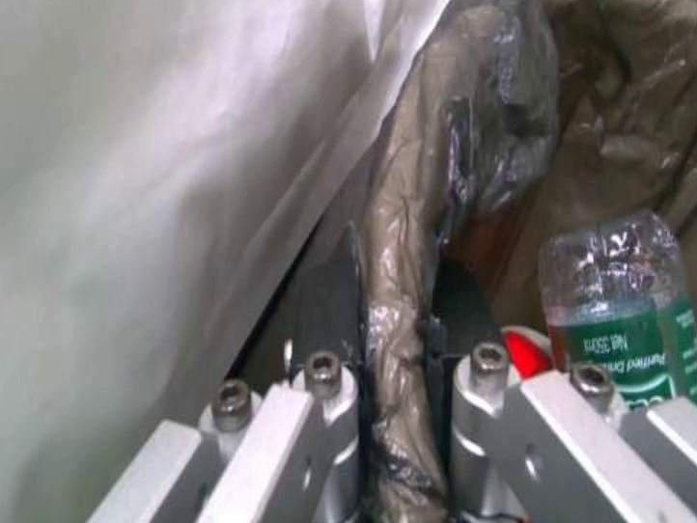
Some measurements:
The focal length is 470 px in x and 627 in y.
Query: Distance from the spot at pixel (500, 130) to the spot at pixel (402, 428)? Report lengths in mm.
Result: 76 mm
Query: From where the camera sits, does the spot at pixel (402, 428) lie nearer than the spot at pixel (543, 221)? (Y/N)
Result: Y
Query: What's the range from the camera to the spot at pixel (500, 130)? Report lengths in mm.
Result: 138 mm
Query: Compute the depth of the spot at pixel (595, 398) in camera coordinates. Report lengths in mm.
Result: 89 mm
Query: In this image, which is closer: the spot at pixel (558, 393) or the spot at pixel (532, 234)?
Result: the spot at pixel (558, 393)
Query: Along the viewing direction, how far away is the spot at pixel (695, 14)? Report lengths in mm.
Result: 160 mm
